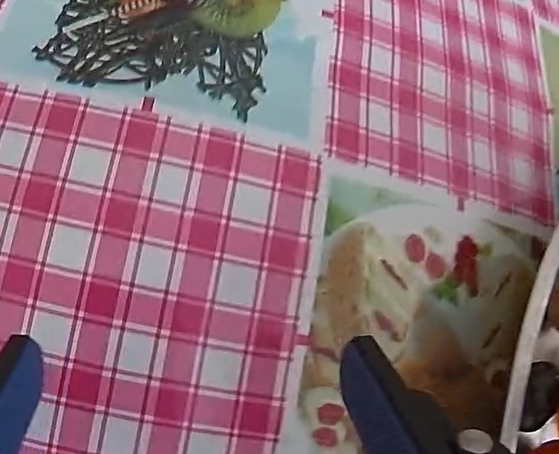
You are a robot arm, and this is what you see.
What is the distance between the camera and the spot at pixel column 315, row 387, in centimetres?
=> 15.3 cm
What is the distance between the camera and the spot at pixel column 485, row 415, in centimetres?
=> 17.3 cm
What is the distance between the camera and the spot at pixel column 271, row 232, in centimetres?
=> 15.9 cm
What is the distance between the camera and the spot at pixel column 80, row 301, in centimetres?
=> 13.4 cm
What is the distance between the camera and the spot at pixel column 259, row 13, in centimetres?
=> 17.5 cm
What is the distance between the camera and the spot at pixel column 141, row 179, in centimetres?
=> 14.8 cm
